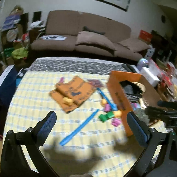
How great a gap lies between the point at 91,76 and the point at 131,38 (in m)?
1.621

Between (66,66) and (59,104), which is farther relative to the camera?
(66,66)

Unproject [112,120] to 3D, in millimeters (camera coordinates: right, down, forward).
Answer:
(92, 124, 298)

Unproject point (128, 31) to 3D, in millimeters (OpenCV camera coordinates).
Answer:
(892, -1284, 1410)

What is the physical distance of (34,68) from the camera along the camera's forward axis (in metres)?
0.435

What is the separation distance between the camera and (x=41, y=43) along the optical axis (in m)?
0.828

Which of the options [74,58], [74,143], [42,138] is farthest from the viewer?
[74,58]

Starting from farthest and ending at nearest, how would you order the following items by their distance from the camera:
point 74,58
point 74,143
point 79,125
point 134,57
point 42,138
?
point 134,57 → point 74,58 → point 79,125 → point 74,143 → point 42,138

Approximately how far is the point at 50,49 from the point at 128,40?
4.853ft

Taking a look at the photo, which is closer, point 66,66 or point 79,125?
point 79,125

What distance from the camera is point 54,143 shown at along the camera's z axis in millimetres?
205

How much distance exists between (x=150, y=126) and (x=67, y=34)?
5.389 feet

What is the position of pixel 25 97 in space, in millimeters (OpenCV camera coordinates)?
(-272, 39, 290)

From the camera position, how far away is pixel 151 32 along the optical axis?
1.571 m

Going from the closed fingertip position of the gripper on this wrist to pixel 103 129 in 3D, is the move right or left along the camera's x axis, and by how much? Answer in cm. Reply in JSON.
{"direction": "right", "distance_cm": 4.9}

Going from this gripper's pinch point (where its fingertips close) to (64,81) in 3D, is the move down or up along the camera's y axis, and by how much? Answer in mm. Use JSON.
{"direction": "up", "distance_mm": 70}

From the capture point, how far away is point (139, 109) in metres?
0.313

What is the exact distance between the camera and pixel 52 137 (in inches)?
8.53

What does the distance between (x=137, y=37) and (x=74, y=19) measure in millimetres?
1705

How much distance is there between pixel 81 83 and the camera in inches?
15.49

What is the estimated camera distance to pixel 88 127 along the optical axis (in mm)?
266

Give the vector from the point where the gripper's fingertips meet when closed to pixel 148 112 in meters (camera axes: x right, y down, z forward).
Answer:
(0.118, 0.015, 0.006)

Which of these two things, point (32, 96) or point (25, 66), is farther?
point (25, 66)

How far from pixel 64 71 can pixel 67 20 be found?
128.4 cm

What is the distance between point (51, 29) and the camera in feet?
3.702

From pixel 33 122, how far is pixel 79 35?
42.57 inches

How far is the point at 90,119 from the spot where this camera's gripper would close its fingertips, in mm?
174
